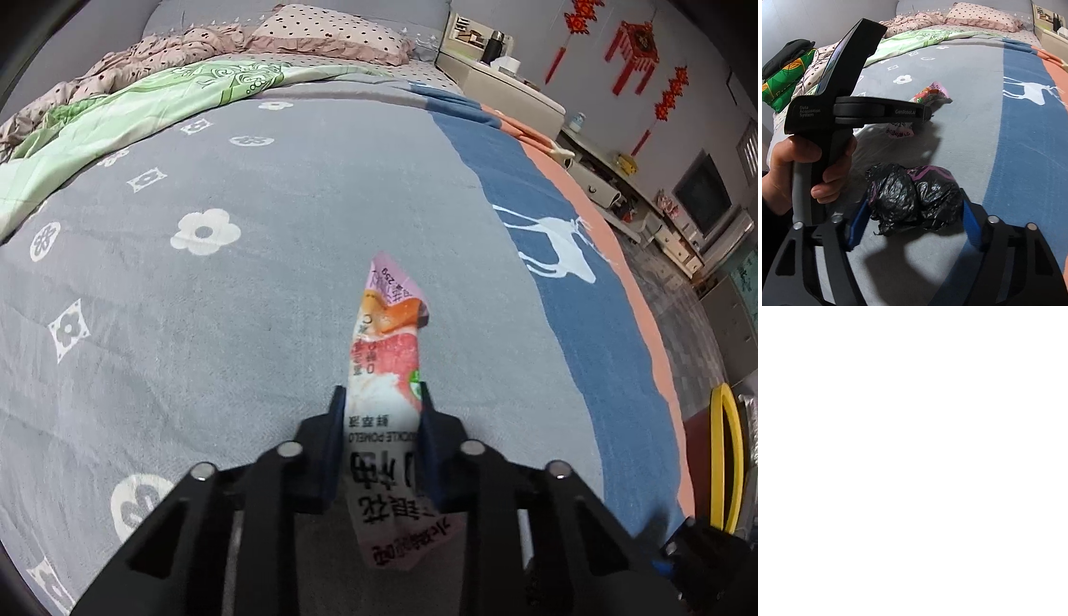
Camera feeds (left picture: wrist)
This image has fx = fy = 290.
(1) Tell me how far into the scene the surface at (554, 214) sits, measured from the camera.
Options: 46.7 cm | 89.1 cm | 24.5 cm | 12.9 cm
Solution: 24.5 cm
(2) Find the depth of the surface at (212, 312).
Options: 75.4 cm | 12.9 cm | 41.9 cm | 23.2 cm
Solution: 12.9 cm
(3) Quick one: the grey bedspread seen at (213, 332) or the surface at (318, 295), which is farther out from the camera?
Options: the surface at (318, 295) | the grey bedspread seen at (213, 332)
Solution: the surface at (318, 295)
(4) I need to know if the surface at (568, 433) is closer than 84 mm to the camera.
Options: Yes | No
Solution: No
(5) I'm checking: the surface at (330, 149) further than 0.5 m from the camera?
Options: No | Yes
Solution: No
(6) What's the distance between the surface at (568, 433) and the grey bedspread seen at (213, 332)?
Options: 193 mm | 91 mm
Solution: 193 mm
